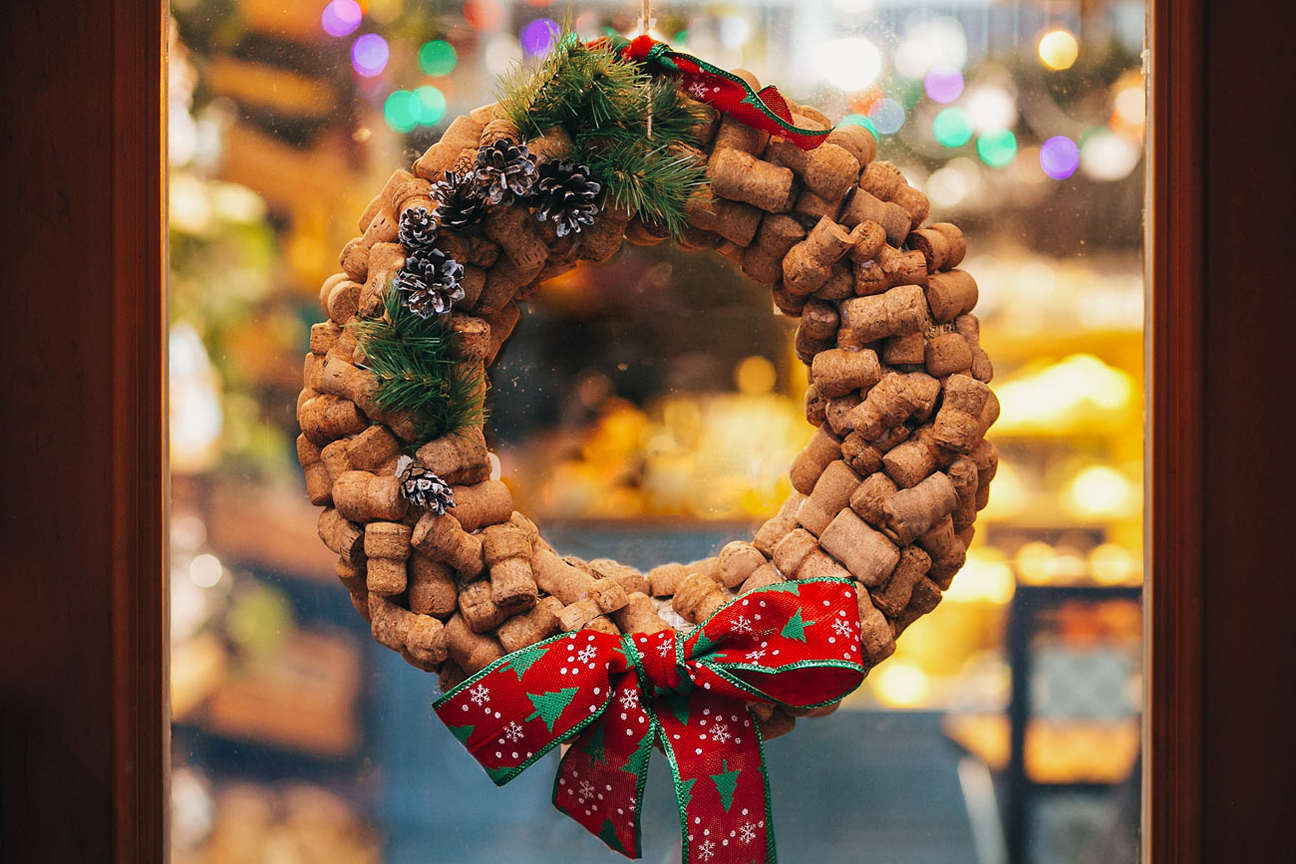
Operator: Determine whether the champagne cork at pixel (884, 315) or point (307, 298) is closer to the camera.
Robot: champagne cork at pixel (884, 315)
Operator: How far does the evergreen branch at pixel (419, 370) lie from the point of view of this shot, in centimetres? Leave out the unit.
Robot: 61.8
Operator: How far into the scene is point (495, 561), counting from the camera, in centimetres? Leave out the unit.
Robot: 63.0
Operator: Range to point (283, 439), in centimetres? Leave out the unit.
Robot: 72.2
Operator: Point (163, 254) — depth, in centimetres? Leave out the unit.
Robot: 69.7
